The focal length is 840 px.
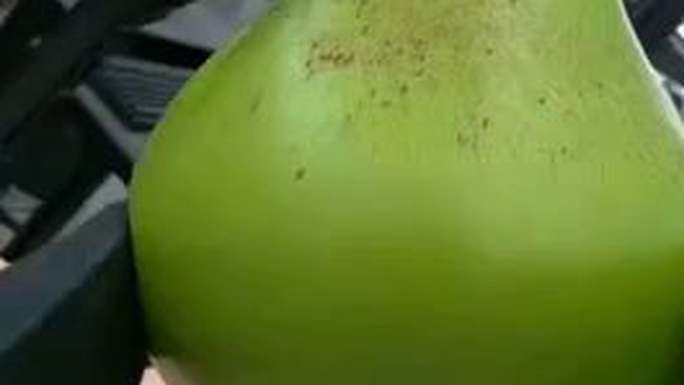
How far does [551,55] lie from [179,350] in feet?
0.17

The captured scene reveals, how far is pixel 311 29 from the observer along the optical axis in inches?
3.59

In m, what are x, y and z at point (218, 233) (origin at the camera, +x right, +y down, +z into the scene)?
(-0.013, 0.004, 0.087)

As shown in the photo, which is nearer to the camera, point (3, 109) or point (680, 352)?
point (680, 352)

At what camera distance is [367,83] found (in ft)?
0.28

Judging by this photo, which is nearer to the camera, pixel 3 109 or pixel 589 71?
pixel 589 71

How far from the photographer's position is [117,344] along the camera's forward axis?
0.307 feet

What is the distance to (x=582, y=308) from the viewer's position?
0.09 meters

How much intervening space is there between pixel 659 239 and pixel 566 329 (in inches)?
0.55

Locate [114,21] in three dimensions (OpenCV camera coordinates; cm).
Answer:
(-17.8, -13.4, 64.4)

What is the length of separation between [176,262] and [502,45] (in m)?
0.04

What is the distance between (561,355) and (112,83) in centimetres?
124.1

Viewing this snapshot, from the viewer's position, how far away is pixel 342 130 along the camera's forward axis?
0.09 metres

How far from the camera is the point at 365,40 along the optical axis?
8.9 cm

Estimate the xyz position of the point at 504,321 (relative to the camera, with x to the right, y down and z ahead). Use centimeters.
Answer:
(1.6, 1.3, 8.5)

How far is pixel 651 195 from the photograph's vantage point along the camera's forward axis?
8.8cm

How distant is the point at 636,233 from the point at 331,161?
0.106 ft

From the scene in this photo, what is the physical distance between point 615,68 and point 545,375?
0.111 feet

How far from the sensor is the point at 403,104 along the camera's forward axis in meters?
0.09

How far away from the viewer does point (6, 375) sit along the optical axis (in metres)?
0.07
